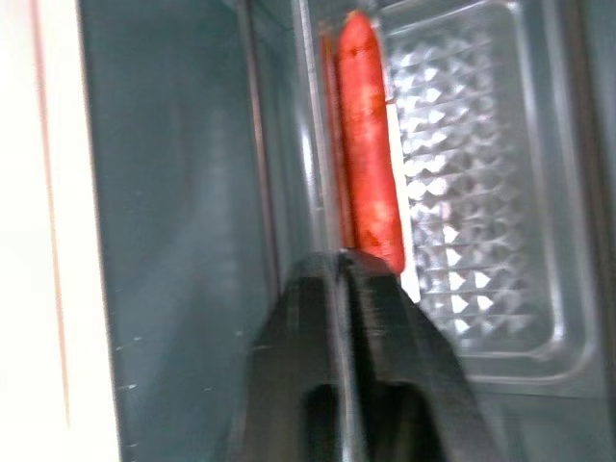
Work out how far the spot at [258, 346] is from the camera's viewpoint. 2.5 inches
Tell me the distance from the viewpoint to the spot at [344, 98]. 4.3 inches
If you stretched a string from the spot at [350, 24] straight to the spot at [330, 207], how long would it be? 2.1 inches
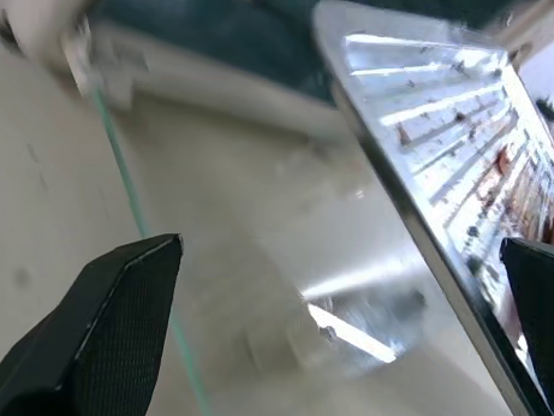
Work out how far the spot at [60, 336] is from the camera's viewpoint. 2.5 inches
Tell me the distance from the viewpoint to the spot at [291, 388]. 7.0 inches
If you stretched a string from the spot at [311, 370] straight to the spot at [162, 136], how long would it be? 4.6 inches
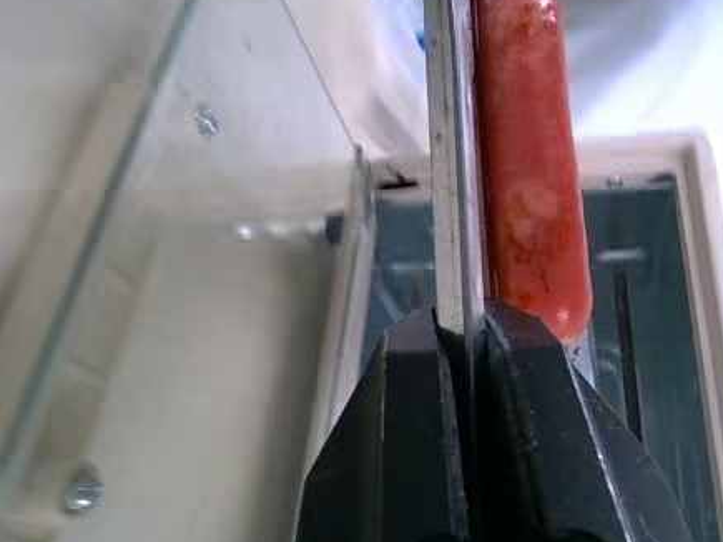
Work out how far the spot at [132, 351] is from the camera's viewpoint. 7.9 inches
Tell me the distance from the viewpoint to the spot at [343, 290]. 11.1 inches
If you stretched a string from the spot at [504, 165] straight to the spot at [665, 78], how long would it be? 29.7 inches
